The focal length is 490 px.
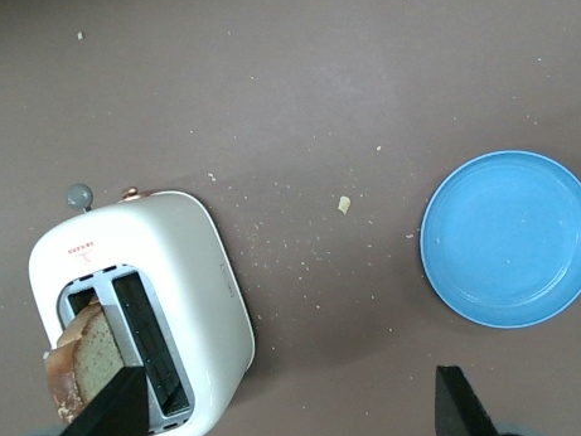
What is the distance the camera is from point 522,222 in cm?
53.7

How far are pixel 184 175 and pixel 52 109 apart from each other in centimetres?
17.4

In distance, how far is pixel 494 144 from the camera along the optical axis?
53.6 cm

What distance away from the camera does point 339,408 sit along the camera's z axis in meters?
0.589

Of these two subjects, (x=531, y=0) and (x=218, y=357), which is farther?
(x=531, y=0)

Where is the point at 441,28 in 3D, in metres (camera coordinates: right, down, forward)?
(0.170, -0.213, 0.527)

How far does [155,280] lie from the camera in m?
0.422

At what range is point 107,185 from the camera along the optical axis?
1.919ft

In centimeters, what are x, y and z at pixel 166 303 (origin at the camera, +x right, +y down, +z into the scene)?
(-10.3, 7.1, 42.2)

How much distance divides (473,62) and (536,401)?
40.2 centimetres

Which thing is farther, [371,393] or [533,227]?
[371,393]

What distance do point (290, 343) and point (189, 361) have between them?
18.3cm

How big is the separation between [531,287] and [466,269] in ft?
0.254

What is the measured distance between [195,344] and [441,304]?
289mm

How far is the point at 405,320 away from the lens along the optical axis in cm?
56.9

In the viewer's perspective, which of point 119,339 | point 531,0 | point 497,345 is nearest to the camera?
point 119,339

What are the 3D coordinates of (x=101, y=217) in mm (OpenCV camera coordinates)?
(-159, -1, 425)

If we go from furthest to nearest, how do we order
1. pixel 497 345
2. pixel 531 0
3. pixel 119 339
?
pixel 497 345, pixel 531 0, pixel 119 339

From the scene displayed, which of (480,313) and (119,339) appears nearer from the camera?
(119,339)

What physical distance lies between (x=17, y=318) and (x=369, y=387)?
0.432 m

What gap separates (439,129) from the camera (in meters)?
0.540

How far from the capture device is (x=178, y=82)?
562 mm

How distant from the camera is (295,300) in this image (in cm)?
57.9
